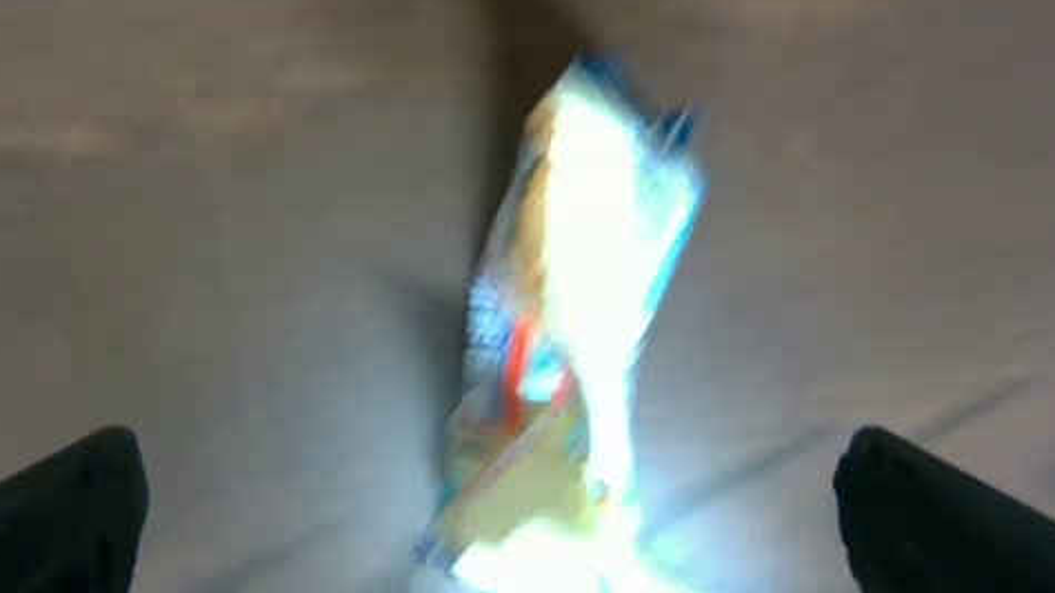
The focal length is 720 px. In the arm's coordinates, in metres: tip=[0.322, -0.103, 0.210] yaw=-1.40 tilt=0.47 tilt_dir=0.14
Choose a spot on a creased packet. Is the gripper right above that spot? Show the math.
Creased packet: at (531, 538)
Spot straight below the gripper: (474, 297)
Gap right in the image: about 0.019 m
Gap up in the image: about -0.066 m
Image right, in the arm's axes = (cos(yaw), sin(yaw)) = (cos(-1.40), sin(-1.40)) = (0.170, -0.985)
Image up, in the arm's axes = (-sin(yaw), cos(yaw)) = (0.985, 0.170)
Move = gap right * image right + gap up * image up = 0.019 * (0.170, -0.985) + (-0.066) * (0.985, 0.170) = (-0.062, -0.030) m
Target = tip + move = (0.322, -0.103) + (-0.062, -0.030) = (0.260, -0.133) m
Length of the move = sqrt((-0.062)^2 + (-0.030)^2) = 0.069 m
Lined up (within 0.02 m)? 0.069 >= 0.02, so no
